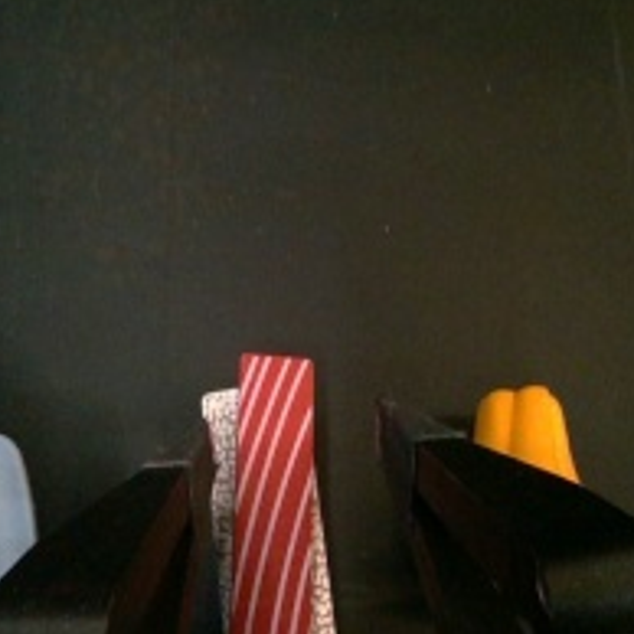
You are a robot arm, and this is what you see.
[INFO] point 485,289 depth value: 21 centimetres
[INFO] point 452,37 depth value: 24 centimetres
[INFO] point 132,145 depth value: 20 centimetres
[INFO] point 426,47 depth value: 23 centimetres
[INFO] point 63,181 depth value: 19 centimetres
[INFO] point 60,475 depth value: 17 centimetres
